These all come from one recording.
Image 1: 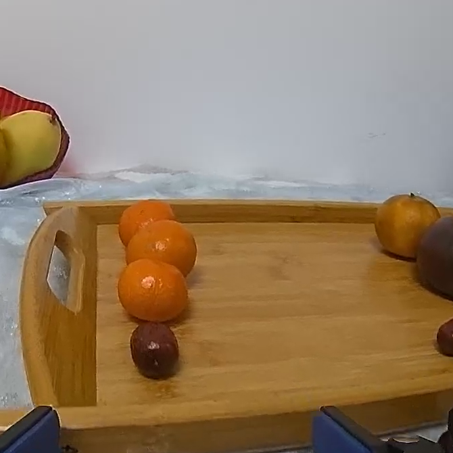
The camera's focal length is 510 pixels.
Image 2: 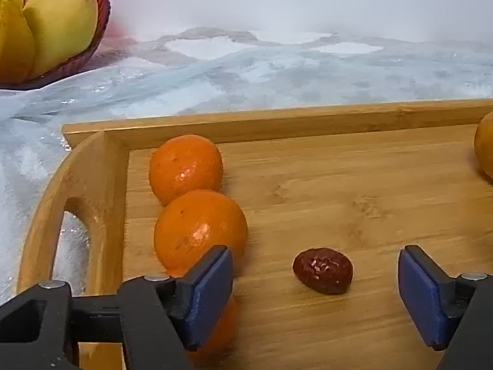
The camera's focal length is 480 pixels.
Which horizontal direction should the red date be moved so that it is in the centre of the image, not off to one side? left
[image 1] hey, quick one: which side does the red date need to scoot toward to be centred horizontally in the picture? right
